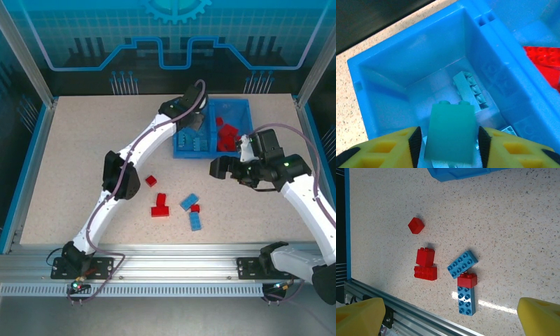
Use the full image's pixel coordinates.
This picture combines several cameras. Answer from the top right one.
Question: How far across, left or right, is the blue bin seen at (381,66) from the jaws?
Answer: 3.3 inches to the left

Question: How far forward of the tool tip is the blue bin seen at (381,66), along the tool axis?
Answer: 3.5 inches

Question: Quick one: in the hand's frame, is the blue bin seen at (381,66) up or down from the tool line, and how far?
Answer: 0.6 inches up

